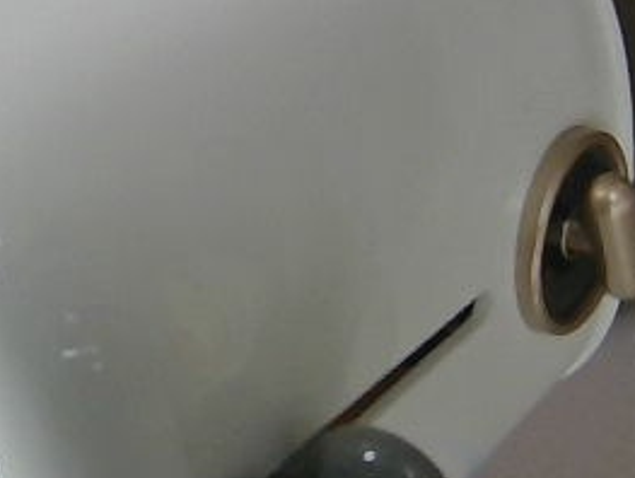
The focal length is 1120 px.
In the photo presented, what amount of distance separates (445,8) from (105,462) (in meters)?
0.098

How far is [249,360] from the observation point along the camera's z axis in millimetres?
160

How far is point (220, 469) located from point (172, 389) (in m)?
0.015

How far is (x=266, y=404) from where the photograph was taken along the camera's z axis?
0.163 metres

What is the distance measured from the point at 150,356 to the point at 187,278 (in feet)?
0.038

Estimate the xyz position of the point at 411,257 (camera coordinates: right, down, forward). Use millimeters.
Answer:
(15, 3, 184)

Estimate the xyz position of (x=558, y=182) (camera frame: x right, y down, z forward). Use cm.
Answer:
(4.4, -1.1, 20.8)

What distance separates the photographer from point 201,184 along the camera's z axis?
0.513ft

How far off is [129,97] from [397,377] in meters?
0.067

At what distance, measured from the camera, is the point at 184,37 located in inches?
6.47

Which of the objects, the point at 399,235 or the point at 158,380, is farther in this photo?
the point at 399,235

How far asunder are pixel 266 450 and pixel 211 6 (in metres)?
0.067

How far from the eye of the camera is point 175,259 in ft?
0.500

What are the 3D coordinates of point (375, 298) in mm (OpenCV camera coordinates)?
(9, 9, 178)

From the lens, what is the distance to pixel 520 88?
8.03 inches

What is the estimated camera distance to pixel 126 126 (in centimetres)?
15.3

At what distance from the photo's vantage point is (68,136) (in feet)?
0.487

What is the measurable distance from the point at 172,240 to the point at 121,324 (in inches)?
0.54

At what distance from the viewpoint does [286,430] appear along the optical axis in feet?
0.546
